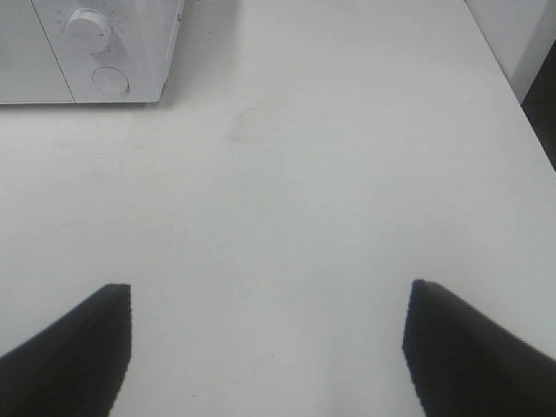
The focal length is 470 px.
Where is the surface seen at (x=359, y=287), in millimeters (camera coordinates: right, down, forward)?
(66, 64, 385)

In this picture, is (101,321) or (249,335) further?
(249,335)

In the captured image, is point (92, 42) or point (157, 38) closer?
point (92, 42)

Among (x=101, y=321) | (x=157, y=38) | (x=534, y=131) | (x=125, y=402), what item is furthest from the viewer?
(x=534, y=131)

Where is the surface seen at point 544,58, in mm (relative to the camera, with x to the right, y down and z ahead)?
(301, -170, 537)

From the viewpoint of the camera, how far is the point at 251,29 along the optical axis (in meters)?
0.627

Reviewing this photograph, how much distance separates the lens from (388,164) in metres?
0.470

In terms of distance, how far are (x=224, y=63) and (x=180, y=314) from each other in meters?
0.337

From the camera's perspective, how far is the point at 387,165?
469mm

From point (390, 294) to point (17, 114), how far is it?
0.445 metres

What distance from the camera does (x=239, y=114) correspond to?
1.711ft

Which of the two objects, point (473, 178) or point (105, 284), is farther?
point (473, 178)

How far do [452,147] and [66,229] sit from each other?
1.257 ft

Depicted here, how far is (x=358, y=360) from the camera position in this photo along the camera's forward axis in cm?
34.9

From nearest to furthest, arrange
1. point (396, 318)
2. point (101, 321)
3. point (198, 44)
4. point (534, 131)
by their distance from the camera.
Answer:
point (101, 321) → point (396, 318) → point (534, 131) → point (198, 44)

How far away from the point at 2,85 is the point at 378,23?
46.5 cm

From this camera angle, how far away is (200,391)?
33.7cm

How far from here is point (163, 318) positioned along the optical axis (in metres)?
0.371

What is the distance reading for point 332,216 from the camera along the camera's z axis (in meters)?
0.430

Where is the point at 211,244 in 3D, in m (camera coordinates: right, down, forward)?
(-0.058, 0.032, 0.413)

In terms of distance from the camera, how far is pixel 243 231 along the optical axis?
1.383ft

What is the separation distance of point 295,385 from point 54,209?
10.80 inches

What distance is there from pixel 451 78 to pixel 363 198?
0.220 m
